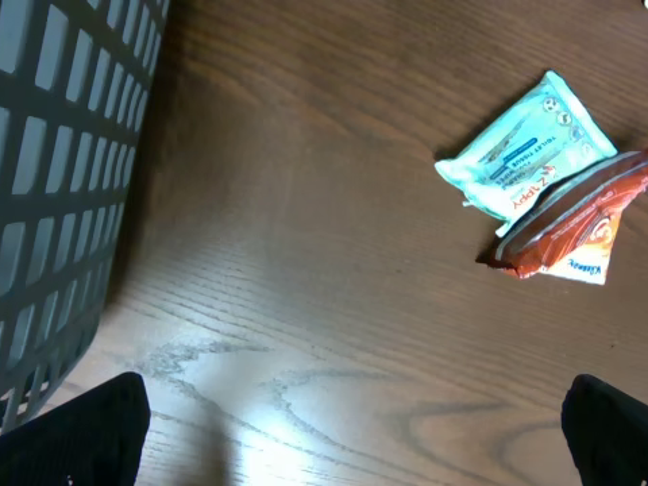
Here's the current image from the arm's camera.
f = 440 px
farther one between the surface at column 385, row 224 and the surface at column 620, row 411 - the surface at column 385, row 224
the surface at column 284, row 321 camera depth - 36 centimeters
camera range to the surface at column 516, row 132 - 33 centimeters
